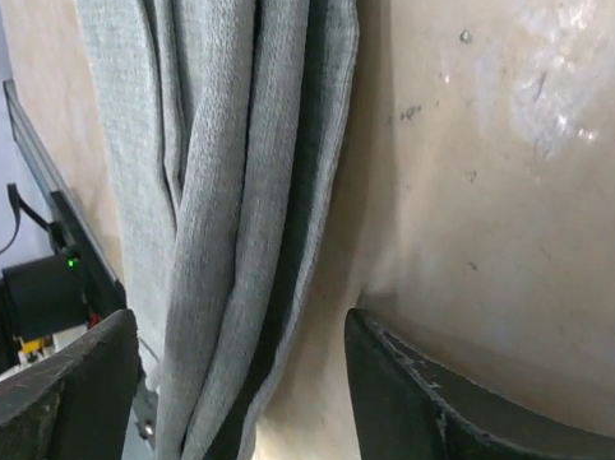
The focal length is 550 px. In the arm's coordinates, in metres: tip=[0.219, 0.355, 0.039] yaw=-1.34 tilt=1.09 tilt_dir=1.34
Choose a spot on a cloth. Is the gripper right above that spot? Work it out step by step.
Cloth: pixel (221, 17)
Where the gripper would land: (242, 320)
Offset right in the picture ≈ -0.009 m
Offset up in the picture ≈ 0.075 m
Picture right, in the arm's axes = (cos(yaw), sin(yaw)) = (cos(-1.34), sin(-1.34)) = (0.229, -0.973)
Picture up, in the arm's axes = (-sin(yaw), cos(yaw)) = (0.973, 0.229)
Move = offset right * picture right + offset up * picture up = -0.009 * (0.229, -0.973) + 0.075 * (0.973, 0.229) = (0.071, 0.026) m
Target = tip + move = (0.219, 0.355) + (0.071, 0.026) = (0.290, 0.381) m
Distance to move = sqrt(0.071^2 + 0.026^2) = 0.076 m
Lined up (within 0.02 m)? 0.076 >= 0.02, so no
